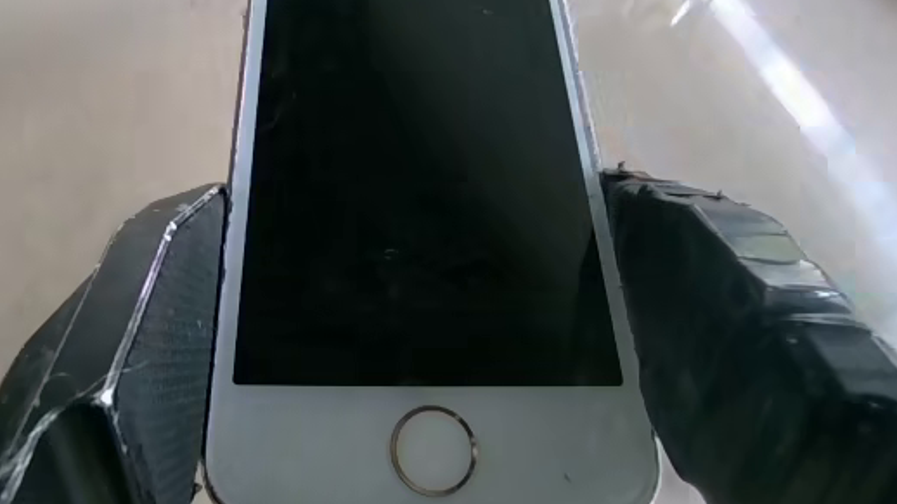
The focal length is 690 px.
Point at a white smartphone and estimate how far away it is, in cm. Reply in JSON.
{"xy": [428, 366], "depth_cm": 8.8}
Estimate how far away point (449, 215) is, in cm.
9.8
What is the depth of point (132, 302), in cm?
6.8
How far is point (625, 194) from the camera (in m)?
0.10
